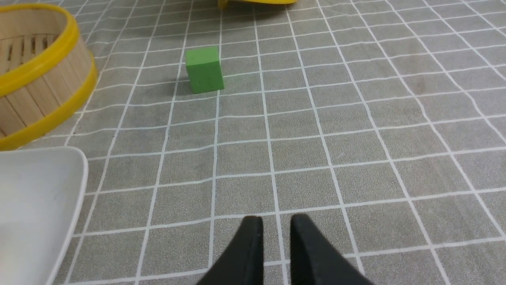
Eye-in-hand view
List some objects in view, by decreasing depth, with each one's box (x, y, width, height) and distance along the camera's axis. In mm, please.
green block: [185, 47, 39, 46], 381 mm
yellow wooden basket: [0, 4, 97, 146], 355 mm
yellow object: [0, 57, 98, 94], 351 mm
yellow object: [0, 4, 80, 93], 328 mm
white plastic tray: [0, 147, 88, 138], 297 mm

